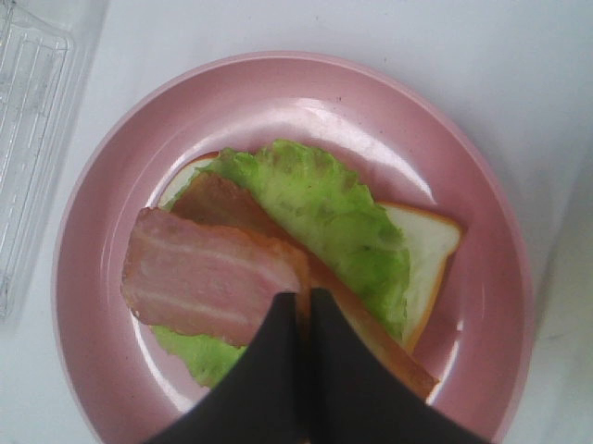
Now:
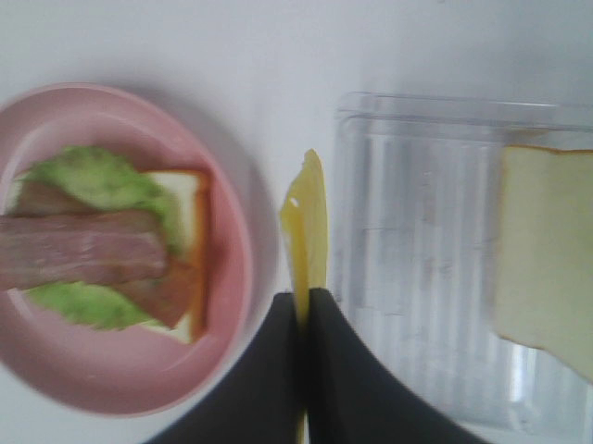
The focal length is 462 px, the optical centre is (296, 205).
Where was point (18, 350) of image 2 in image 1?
[122, 390]
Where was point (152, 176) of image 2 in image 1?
[392, 212]
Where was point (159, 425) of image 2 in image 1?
out of view
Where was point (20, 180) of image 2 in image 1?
[198, 168]
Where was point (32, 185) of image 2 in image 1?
[211, 179]
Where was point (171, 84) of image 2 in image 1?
[431, 87]
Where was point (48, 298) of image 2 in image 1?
[188, 337]
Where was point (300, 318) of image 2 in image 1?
on the gripper
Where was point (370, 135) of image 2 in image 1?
out of view
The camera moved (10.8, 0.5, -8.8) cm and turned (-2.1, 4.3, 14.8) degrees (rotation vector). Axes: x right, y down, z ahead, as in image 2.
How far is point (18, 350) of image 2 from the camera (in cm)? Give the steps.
In image 1: (122, 390)
Lens distortion: small
Without the rotation = (122, 390) rotated by (2.1, -4.3, -14.8) degrees = (137, 419)
Shift in x = 137 − 18 = 119 px
Pixels from centre = 137 − 296 = -159 px
Depth = (focal length × move right − pixels from centre × move ahead) ÷ shift = (462 × 10.8 − (-159) × (-8.8)) ÷ 119 = (4989.6 − 1399.2) ÷ 119 = 3590.4 ÷ 119 = 30.2 cm
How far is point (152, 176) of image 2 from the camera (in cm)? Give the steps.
In image 1: (392, 212)
Lens distortion: small
Without the rotation = (392, 212) rotated by (2.1, -4.3, -14.8) degrees = (353, 175)
Shift in x = 353 − 152 = 201 px
Pixels from centre = 353 − 296 = 57 px
Depth = (focal length × move right − pixels from centre × move ahead) ÷ shift = (462 × 10.8 − 57 × (-8.8)) ÷ 201 = (4989.6 − (-501.6)) ÷ 201 = 5491.2 ÷ 201 = 27.3 cm
